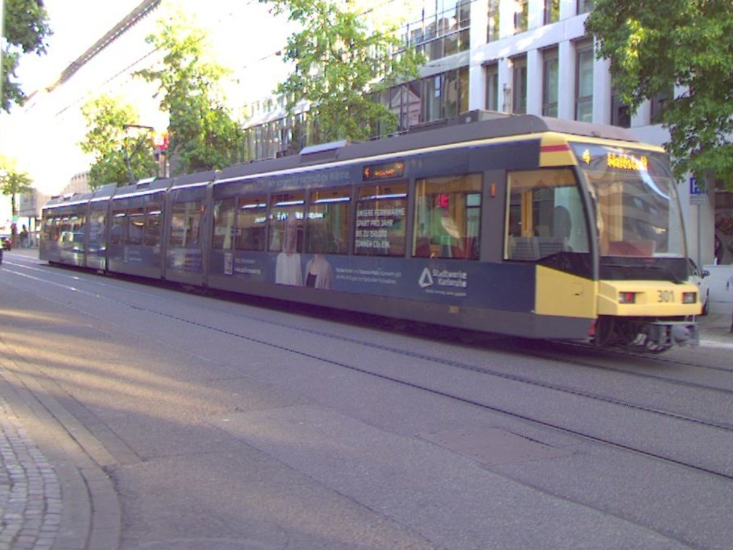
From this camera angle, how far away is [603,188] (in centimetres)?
1035

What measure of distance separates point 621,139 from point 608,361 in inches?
110

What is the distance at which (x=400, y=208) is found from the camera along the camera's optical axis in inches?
519

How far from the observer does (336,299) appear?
14797 millimetres

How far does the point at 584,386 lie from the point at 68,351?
253 inches

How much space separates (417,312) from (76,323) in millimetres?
5706

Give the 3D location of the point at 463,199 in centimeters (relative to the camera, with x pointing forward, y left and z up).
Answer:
(1571, -185, 142)

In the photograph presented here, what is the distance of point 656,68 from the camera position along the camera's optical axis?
15552 millimetres

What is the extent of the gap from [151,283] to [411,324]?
11.8 m

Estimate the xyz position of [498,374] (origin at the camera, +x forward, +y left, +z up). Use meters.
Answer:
(9.31, -1.48, -1.08)

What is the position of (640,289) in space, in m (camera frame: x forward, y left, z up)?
(10.29, -3.38, -0.16)

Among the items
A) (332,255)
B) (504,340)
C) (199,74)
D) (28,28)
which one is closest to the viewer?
(28,28)

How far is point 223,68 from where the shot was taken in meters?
40.0

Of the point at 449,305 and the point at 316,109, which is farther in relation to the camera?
the point at 316,109

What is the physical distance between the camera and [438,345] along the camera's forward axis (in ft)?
38.0

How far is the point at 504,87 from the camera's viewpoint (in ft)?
74.1

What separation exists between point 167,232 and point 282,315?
9.04 metres

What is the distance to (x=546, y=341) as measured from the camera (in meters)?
12.4

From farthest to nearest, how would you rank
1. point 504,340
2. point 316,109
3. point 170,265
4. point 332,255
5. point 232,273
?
point 316,109
point 170,265
point 232,273
point 332,255
point 504,340

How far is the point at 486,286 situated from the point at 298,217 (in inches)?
229

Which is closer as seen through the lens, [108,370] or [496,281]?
[108,370]

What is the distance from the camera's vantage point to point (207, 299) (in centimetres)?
1813

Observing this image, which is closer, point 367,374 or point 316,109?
point 367,374
